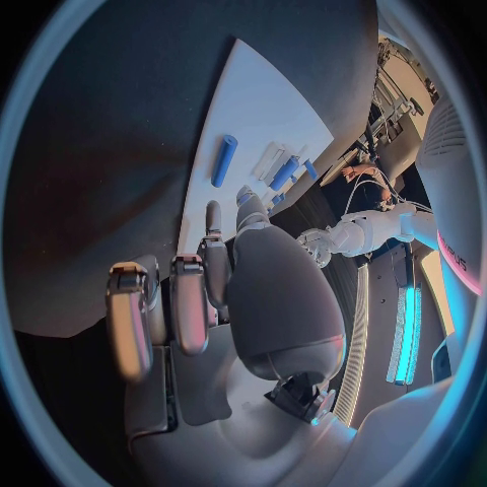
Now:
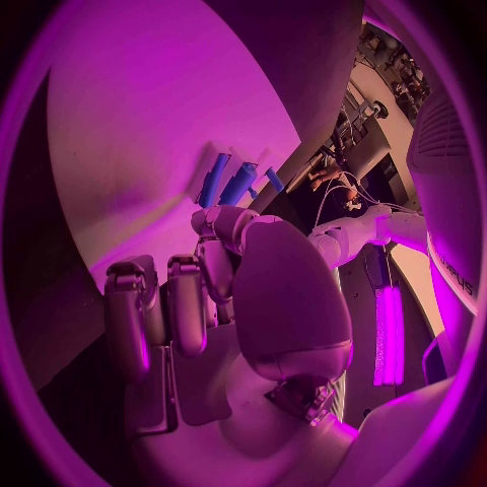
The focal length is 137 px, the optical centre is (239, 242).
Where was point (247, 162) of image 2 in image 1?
[292, 155]
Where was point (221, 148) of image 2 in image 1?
[279, 146]
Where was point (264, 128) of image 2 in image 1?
[305, 132]
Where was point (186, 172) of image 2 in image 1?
[256, 158]
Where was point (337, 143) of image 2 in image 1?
[370, 140]
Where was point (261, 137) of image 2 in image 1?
[302, 138]
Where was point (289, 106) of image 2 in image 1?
[323, 115]
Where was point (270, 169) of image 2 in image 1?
[307, 161]
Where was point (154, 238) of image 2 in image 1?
[225, 201]
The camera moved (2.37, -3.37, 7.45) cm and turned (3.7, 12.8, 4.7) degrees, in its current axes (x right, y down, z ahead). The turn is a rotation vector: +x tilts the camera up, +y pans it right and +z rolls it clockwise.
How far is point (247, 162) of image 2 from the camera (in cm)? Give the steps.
Match in image 1: (292, 155)
Lens distortion: too large to triangulate
Estimated depth ≈ 13.4 cm
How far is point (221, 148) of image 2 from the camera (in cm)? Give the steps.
Match in image 1: (279, 146)
Lens distortion: too large to triangulate
Estimated depth ≈ 10.8 cm
